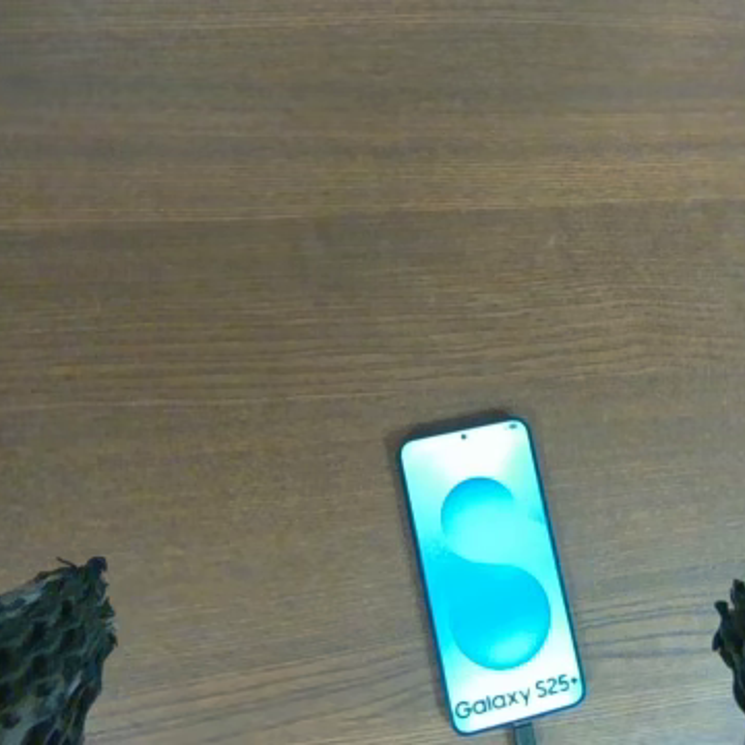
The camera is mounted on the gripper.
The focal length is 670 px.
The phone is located 282 millimetres from the end effector's fingertips.
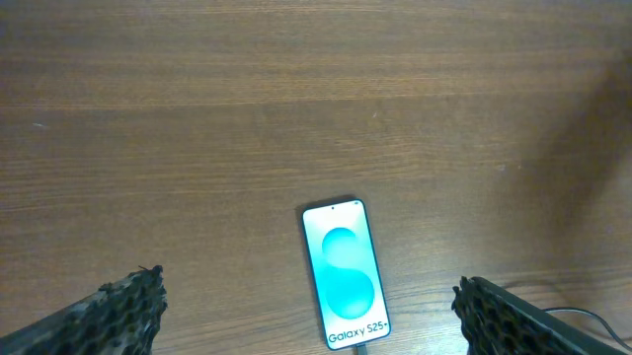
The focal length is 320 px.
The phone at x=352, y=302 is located 287 millimetres from the end effector's fingertips.
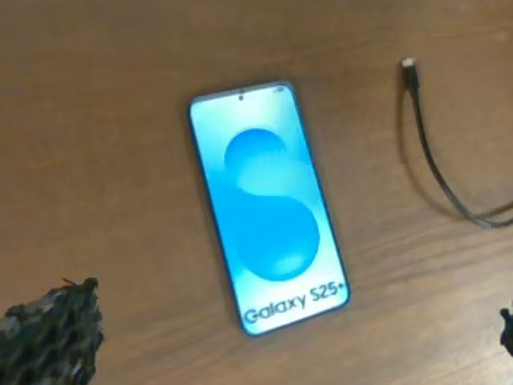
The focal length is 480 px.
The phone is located 231 millimetres from the end effector's fingertips.
